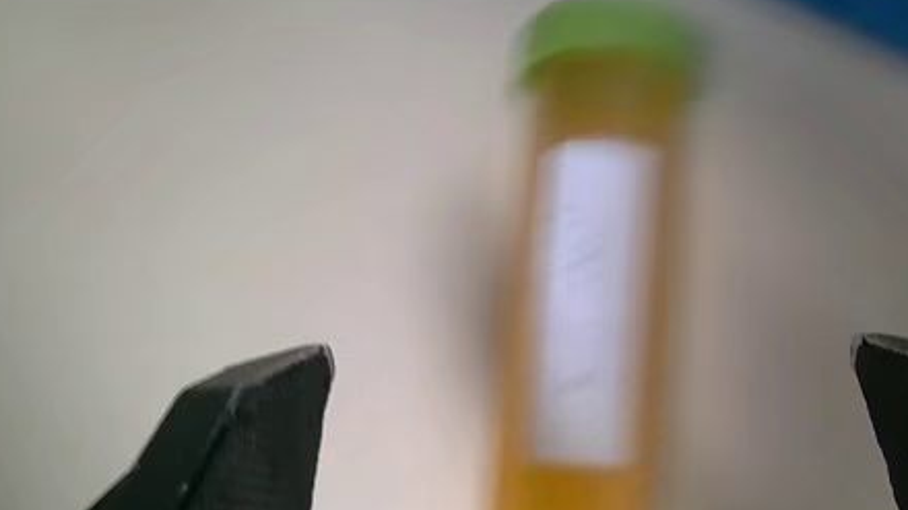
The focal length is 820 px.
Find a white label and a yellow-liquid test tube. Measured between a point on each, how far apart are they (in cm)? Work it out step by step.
White label: at (599, 182), depth: about 13.9 cm
Yellow-liquid test tube: at (607, 54), depth: about 14.3 cm
Offset across the image: about 2.3 cm
Depth offset = 14.3 - 13.9 = 0.4 cm
Distance = sqrt(offset across the image^2 + depth offset^2) = sqrt(2.3^2 + 0.4^2) = 2.3 cm
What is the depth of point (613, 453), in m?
0.133
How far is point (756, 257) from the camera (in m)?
0.162
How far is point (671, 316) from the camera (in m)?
0.159
